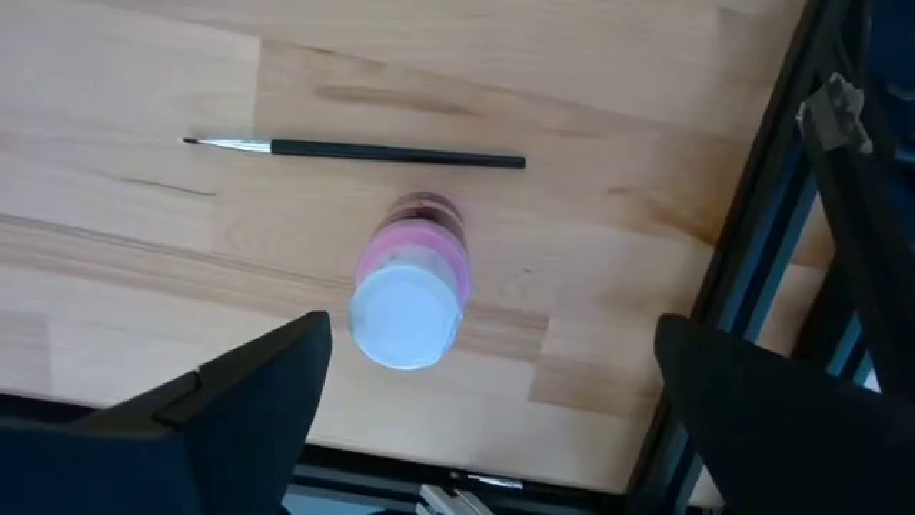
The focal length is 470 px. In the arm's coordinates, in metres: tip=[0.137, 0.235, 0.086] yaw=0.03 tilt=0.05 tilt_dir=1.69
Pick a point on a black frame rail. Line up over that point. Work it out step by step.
Black frame rail: at (774, 245)
Where the gripper would land: (480, 227)
Error right in the picture ≈ 0.117 m
Error up in the picture ≈ -0.003 m
Picture right, in the arm's axes = (cos(yaw), sin(yaw)) = (cos(0.03), sin(0.03)) = (1.000, 0.030)
Picture up, in the arm's axes = (-sin(yaw), cos(yaw)) = (-0.030, 1.000)
Move = error right × picture right + error up × picture up = 0.117 × (1.000, 0.030) + (-0.003) × (-0.030, 1.000) = (0.117, 0.001) m
New position = tip + move = (0.137, 0.235) + (0.117, 0.001) = (0.254, 0.236) m
Distance to move = √(0.117² + 0.001²) = 0.117 m
Lined up before the move (within 0.02 m)? 0.117 ≥ 0.02, so no
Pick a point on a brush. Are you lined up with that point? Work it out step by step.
Brush: at (358, 150)
Where the gripper would land: (480, 227)
Error right in the picture ≈ -0.052 m
Error up in the picture ≈ 0.033 m
Picture right, in the arm's axes = (cos(yaw), sin(yaw)) = (cos(0.03), sin(0.03)) = (1.000, 0.030)
Picture up, in the arm's axes = (-sin(yaw), cos(yaw)) = (-0.030, 1.000)
Move = error right × picture right + error up × picture up = -0.052 × (1.000, 0.030) + 0.033 × (-0.030, 1.000) = (-0.053, 0.031) m
New position = tip + move = (0.137, 0.235) + (-0.053, 0.031) = (0.084, 0.266) m
Distance to move = √((-0.053)² + 0.031²) = 0.061 m
Lined up (within 0.02 m)? 0.061 ≥ 0.02, so no
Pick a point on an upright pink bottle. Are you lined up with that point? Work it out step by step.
Upright pink bottle: at (408, 292)
Where the gripper would land: (480, 227)
Error right in the picture ≈ -0.022 m
Error up in the picture ≈ 0.009 m (measured parallel to the ground, though from here the point appears below the landing spot)
Picture right, in the arm's axes = (cos(yaw), sin(yaw)) = (cos(0.03), sin(0.03)) = (1.000, 0.030)
Picture up, in the arm's axes = (-sin(yaw), cos(yaw)) = (-0.030, 1.000)
Move = error right × picture right + error up × picture up = -0.022 × (1.000, 0.030) + 0.009 × (-0.030, 1.000) = (-0.022, 0.008) m
New position = tip + move = (0.137, 0.235) + (-0.022, 0.008) = (0.115, 0.243) m
Distance to move = √((-0.022)² + 0.008²) = 0.023 m
Lined up (within 0.02 m)? 0.023 ≥ 0.02, so no
